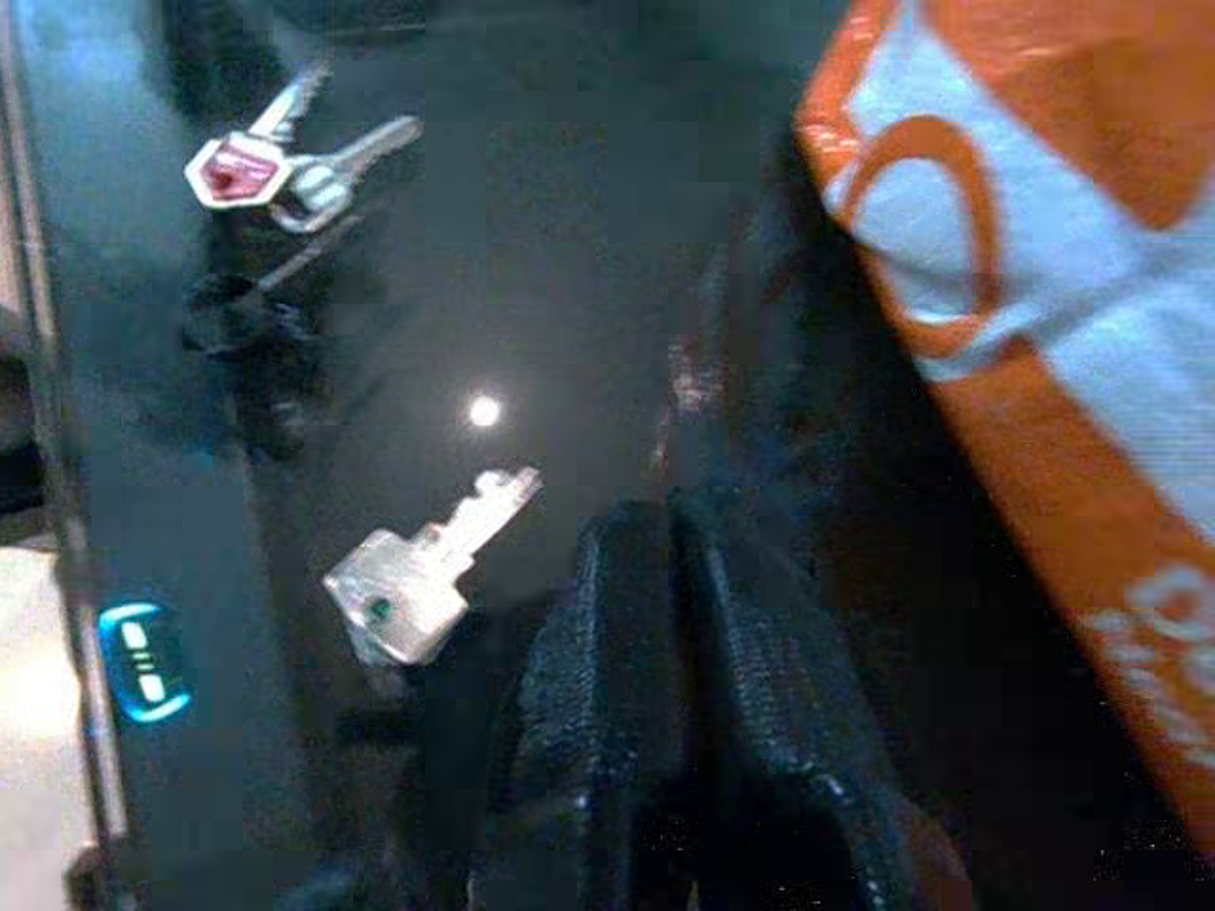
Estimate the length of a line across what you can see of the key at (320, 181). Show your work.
Actual span ≈ 4.1 cm
Endpoints: (276, 218), (401, 116)
Span in pixels = √((401 - 276)² + (218 - 116)²) = 161 px
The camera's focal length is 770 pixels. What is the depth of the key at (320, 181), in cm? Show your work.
Depth = focal length · actual span / span in pixels = 770 · 4.1 / 161 = 19.6 cm
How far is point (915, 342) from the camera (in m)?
0.184
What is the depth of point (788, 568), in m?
0.077
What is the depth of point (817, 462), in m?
0.189
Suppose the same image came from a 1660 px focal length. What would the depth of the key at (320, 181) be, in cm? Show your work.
Depth = focal length · actual span / span in pixels = 1660 · 4.1 / 161 = 42.3 cm
